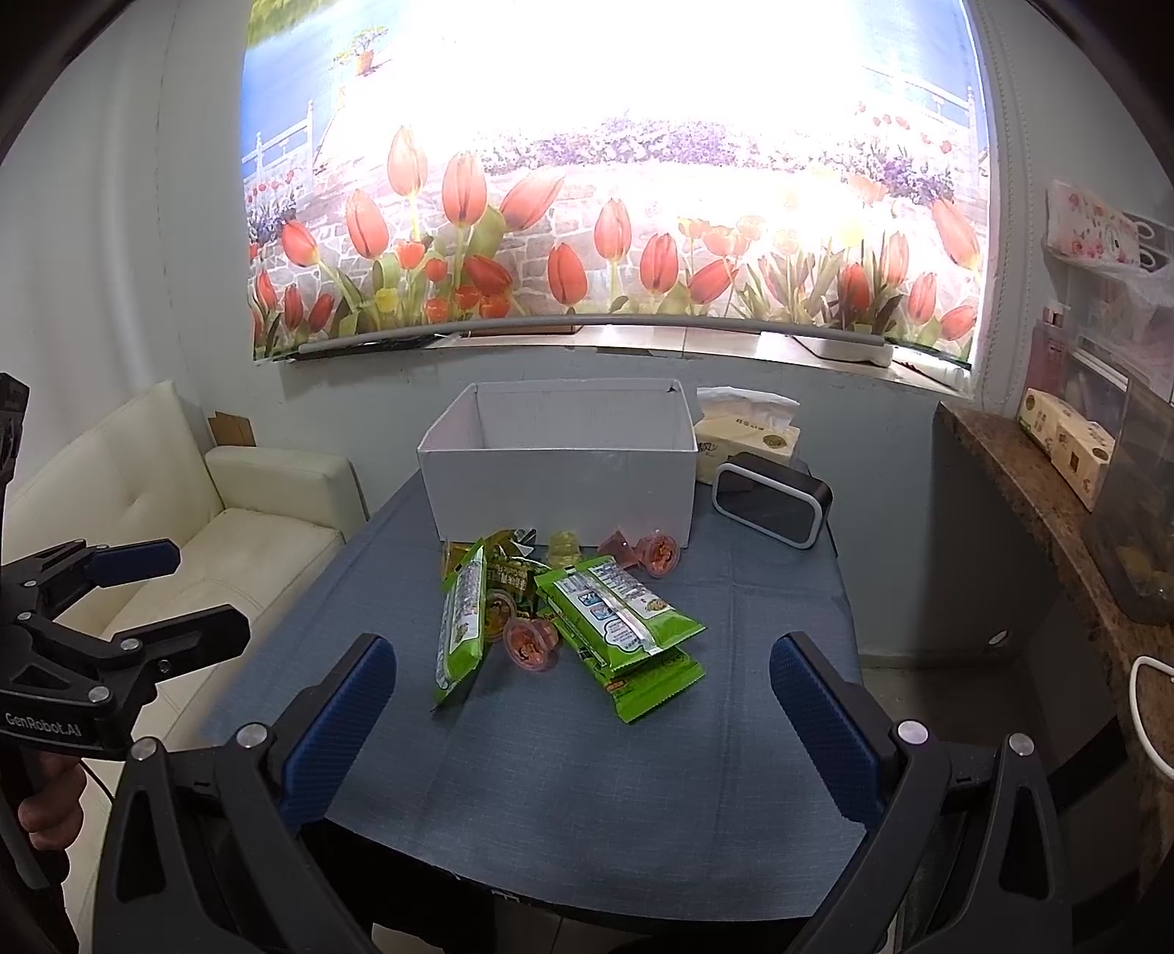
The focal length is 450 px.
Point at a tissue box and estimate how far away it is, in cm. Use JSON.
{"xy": [723, 439], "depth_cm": 53.6}
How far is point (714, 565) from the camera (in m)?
0.457
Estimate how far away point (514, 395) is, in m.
0.614
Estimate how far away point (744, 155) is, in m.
0.472
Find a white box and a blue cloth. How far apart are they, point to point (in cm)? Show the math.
White box: at (593, 459), depth ≈ 43.4 cm
Blue cloth: at (698, 809), depth ≈ 25.2 cm
Difference in the image plane ≈ 26.4 cm
Depth difference = 43.4 − 25.2 = 18.2 cm
Total distance = √(difference in the image plane² + depth difference²) = √(26.4² + 18.2²) = 32.1 cm
